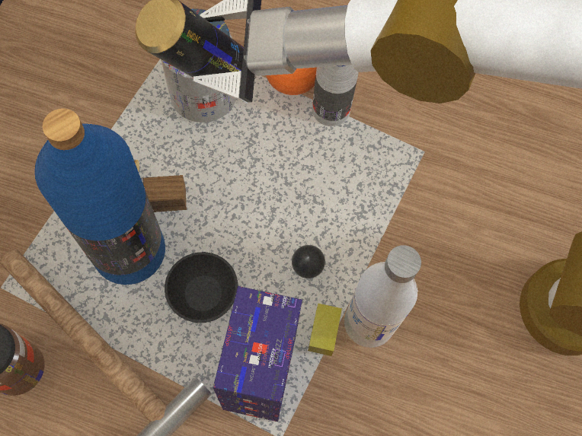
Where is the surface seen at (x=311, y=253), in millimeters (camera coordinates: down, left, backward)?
(41, -24, -840)

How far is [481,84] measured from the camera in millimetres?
979

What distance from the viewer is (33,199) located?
89.7 centimetres

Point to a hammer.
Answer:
(108, 358)

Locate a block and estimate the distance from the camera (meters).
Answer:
(324,329), 0.818 meters

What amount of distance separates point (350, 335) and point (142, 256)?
10.02 inches

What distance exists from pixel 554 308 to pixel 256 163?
396 mm

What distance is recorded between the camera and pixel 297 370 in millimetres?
830

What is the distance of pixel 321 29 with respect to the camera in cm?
61.3

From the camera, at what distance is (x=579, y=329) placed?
0.779 metres

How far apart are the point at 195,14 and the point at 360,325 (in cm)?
36.0

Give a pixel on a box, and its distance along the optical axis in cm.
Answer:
(257, 353), 66.8 cm

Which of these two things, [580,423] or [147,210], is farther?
[580,423]

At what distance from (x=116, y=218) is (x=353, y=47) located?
27.1 centimetres

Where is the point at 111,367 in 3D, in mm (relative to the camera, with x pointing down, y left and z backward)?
(164, 197, -799)

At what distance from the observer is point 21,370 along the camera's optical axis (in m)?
0.751

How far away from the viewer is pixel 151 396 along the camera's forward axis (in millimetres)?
792

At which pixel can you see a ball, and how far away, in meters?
[308,261], 0.837 meters

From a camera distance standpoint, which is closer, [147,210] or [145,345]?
[147,210]

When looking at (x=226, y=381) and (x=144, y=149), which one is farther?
(x=144, y=149)

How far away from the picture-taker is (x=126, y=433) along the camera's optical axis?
0.799 metres
